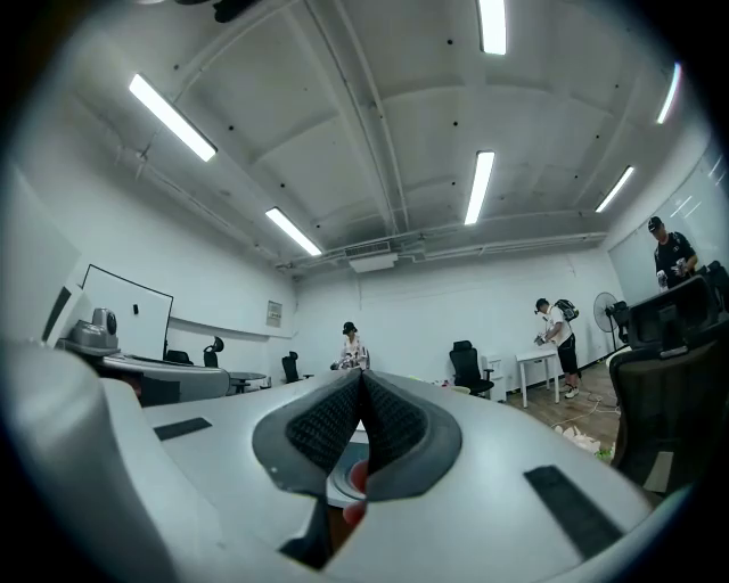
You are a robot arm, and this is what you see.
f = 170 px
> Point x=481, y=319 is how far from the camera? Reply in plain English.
Its depth is about 9.8 ft.
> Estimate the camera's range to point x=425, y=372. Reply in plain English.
Somewhere near 10.0 ft.
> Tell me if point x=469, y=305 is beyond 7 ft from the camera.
Yes.
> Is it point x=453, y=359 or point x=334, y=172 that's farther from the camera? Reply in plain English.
That would be point x=453, y=359.
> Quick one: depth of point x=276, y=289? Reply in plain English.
Approximately 12.7 ft.
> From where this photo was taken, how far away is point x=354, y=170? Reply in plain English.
7.3 ft from the camera.
